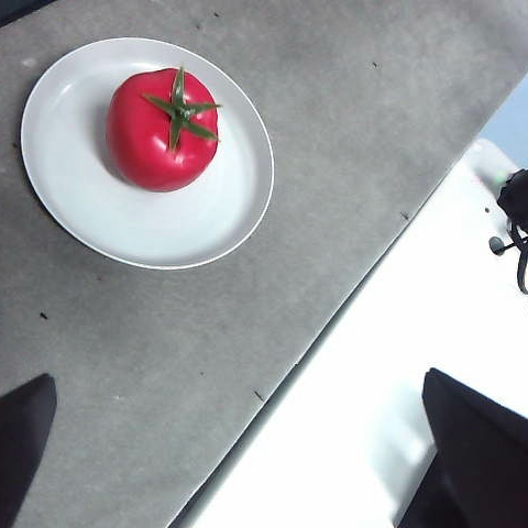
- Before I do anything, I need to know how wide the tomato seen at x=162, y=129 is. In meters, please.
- About 0.073 m.
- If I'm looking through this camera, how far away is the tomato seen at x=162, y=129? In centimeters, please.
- About 32.1 cm.
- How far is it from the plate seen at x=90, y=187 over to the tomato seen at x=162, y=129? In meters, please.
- About 0.075 m.
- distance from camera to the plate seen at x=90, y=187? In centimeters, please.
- About 35.8 cm.
